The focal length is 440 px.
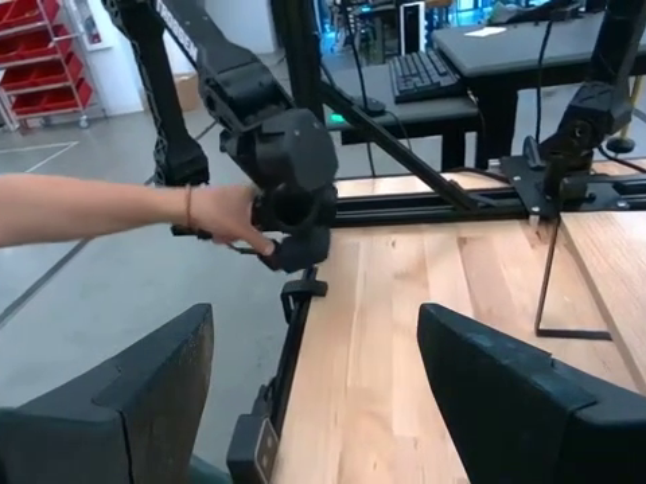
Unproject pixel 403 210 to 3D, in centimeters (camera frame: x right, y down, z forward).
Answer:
(12.5, -5.0, 71.3)

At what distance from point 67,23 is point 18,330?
13.358 feet

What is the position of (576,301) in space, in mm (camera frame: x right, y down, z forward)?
(284, 68, 520)

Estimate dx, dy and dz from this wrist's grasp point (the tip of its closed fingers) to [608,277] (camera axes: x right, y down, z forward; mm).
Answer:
(201, 6, 218)

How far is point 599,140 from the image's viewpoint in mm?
595

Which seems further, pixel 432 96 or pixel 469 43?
pixel 469 43

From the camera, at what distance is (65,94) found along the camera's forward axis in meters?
4.792

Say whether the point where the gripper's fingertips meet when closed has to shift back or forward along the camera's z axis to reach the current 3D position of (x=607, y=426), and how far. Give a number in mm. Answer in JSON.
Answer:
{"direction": "back", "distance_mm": 52}

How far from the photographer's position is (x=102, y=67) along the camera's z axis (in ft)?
15.874

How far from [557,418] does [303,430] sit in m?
0.382

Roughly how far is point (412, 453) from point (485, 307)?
21.2 cm

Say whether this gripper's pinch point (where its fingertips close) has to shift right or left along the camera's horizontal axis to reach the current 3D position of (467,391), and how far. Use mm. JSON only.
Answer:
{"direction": "right", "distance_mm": 28}

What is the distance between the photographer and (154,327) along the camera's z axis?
188.5 centimetres

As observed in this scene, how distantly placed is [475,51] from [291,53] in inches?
25.26

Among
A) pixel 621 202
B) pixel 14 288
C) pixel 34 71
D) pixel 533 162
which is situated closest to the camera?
pixel 621 202

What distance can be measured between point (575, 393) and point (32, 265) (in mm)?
3021

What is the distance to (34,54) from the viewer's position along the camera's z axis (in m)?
4.462

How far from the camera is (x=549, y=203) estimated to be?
66.8 cm

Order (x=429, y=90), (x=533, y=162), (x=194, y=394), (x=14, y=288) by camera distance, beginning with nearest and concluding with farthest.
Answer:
(x=194, y=394), (x=533, y=162), (x=429, y=90), (x=14, y=288)

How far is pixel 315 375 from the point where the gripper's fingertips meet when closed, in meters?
0.379

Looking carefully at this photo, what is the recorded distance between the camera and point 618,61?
0.553 metres

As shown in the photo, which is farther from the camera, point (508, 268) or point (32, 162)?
point (32, 162)

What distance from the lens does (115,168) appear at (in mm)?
3575

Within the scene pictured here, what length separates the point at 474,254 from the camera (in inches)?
24.39

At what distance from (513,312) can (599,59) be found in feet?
1.078

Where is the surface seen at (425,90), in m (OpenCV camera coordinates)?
(0.233, -0.348, 1.034)

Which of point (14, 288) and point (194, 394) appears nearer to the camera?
point (194, 394)
